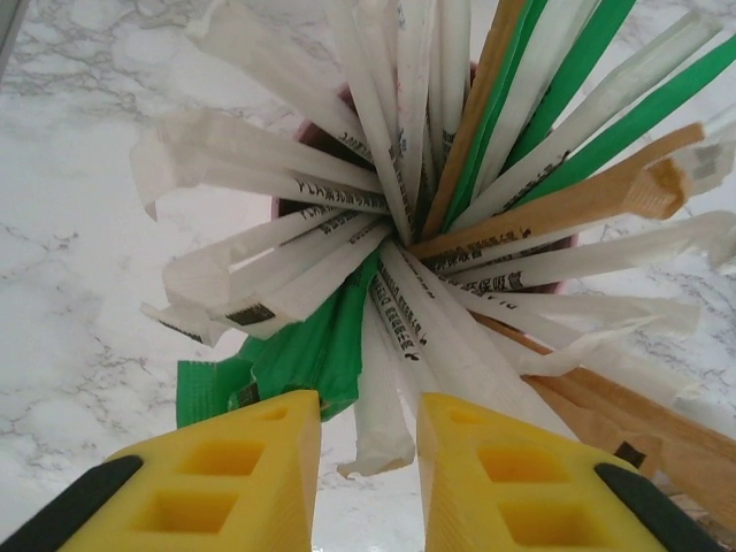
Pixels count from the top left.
I'm wondering how far the surface at 121,438 is from the surface at 135,378. Answer: Roughly 3.9 cm
More than 30 cm between the camera and the surface at 223,148? (Y/N) Answer: N
What depth does the camera see the surface at 239,17 at? Answer: Roughly 10.4 cm
I'm trying to tell which is farther from the camera, the surface at 541,303 or the surface at 121,438. Answer: The surface at 121,438
How far from the camera would you say the surface at 146,159 is? Answer: Roughly 9.8 cm
distance from camera to the surface at 582,121? Answer: Roughly 13.0 cm
